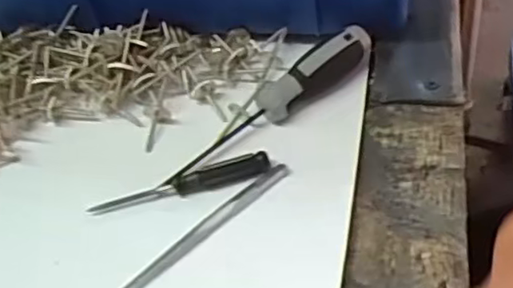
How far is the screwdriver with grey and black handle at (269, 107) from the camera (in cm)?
35.4
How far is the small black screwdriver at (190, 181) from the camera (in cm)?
32.5
